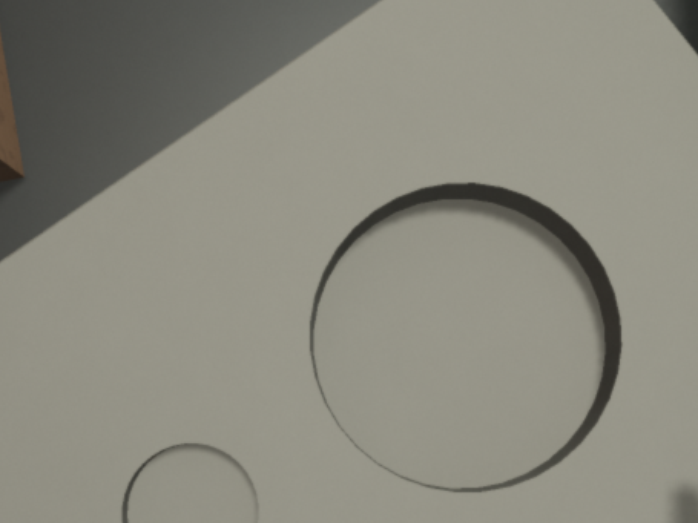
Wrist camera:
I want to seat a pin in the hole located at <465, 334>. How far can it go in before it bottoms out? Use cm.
1.0
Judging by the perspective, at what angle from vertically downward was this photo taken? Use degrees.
11
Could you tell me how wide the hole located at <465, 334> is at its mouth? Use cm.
4.8
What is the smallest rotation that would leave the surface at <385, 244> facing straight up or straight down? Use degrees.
0
